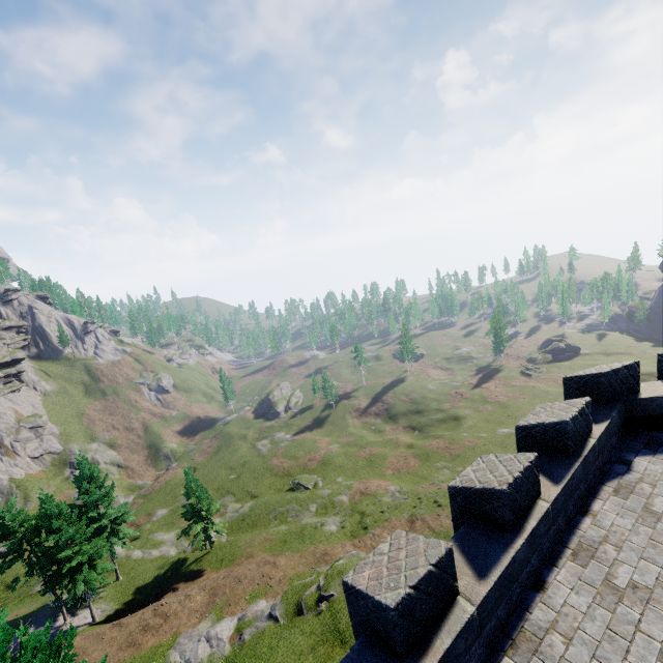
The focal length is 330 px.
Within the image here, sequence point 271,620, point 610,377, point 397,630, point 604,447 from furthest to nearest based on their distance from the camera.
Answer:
1. point 271,620
2. point 610,377
3. point 604,447
4. point 397,630

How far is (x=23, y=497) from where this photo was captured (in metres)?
56.2

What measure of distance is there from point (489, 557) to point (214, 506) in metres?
40.5

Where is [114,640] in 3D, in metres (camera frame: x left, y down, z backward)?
(17.82, 25.39, -27.22)

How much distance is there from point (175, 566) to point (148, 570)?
3.58 metres

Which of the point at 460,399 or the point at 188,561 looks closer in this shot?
the point at 188,561

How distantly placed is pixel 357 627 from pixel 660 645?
4432 millimetres

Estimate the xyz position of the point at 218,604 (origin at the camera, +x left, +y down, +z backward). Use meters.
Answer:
(10.05, 24.19, -29.38)

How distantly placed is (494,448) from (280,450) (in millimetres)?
38970

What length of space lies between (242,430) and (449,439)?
45558 mm

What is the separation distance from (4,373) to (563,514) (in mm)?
92879

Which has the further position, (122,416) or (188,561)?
(122,416)

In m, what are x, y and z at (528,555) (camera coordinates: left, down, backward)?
(-3.51, 3.99, -5.89)

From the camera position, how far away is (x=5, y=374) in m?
67.0

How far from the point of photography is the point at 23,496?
56.3 m

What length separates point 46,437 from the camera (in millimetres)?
65688

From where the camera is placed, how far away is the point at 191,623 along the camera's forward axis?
2795 cm

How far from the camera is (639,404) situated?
30.2ft

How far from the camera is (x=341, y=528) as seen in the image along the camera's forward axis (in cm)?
3744

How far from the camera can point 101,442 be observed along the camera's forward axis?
236ft

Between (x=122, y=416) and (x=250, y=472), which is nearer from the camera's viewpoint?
(x=250, y=472)

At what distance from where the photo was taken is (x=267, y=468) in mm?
60344

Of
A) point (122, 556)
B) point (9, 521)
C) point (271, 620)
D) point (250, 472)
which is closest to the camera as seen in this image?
point (271, 620)
